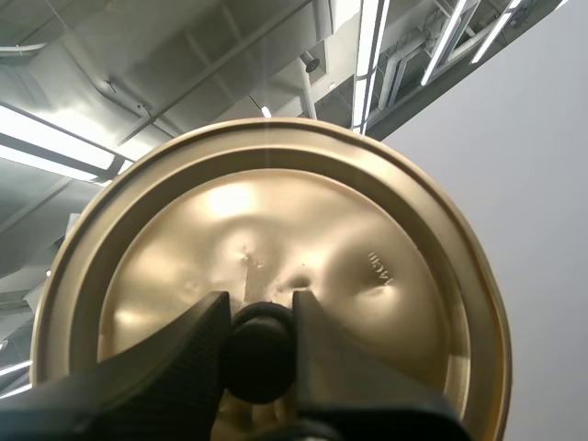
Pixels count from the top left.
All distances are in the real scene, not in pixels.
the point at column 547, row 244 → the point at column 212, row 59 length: 109.4 cm.
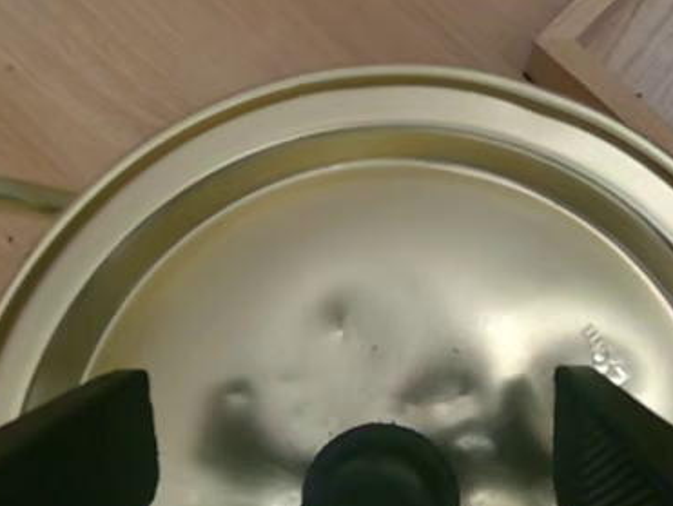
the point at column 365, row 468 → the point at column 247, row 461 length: 3.5 cm.
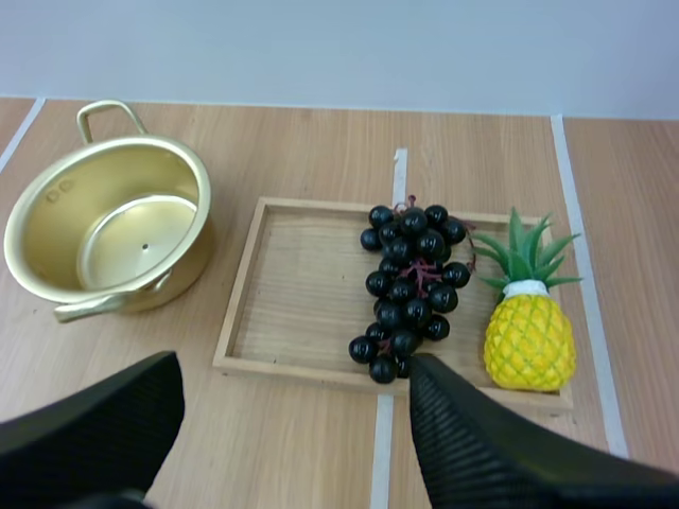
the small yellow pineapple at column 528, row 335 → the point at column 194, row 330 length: 26.3 cm.
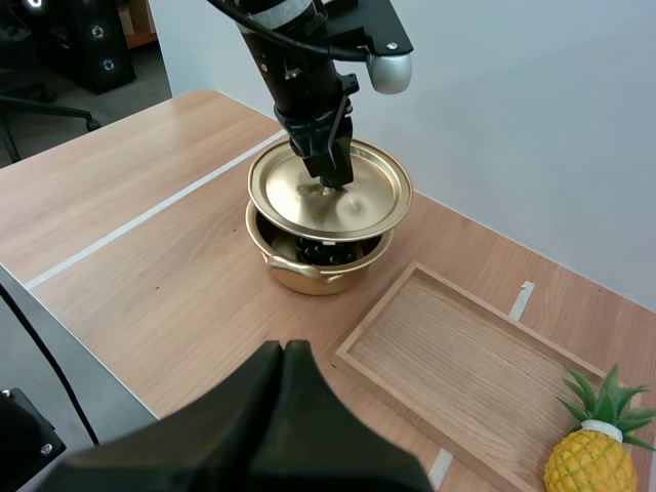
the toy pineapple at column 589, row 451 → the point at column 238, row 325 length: 33.2 cm.
